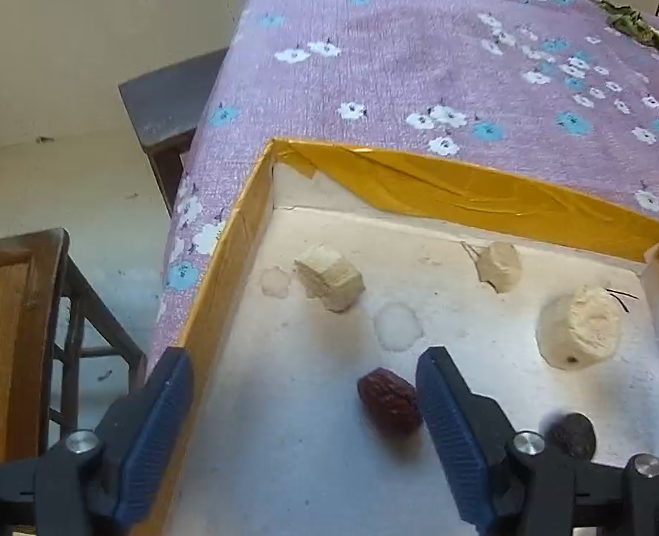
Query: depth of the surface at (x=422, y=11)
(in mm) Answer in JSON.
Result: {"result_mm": 363}
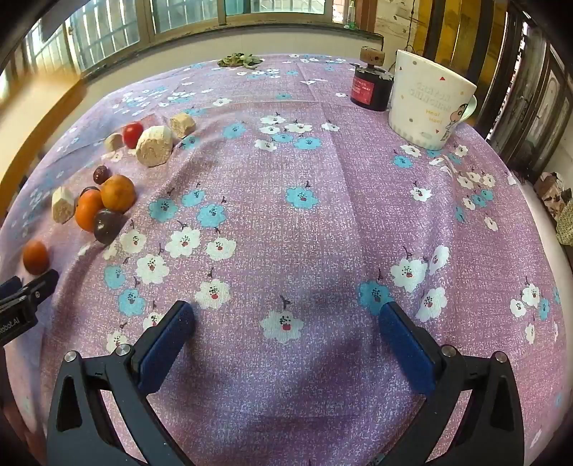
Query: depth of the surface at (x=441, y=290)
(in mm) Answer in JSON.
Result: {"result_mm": 98}
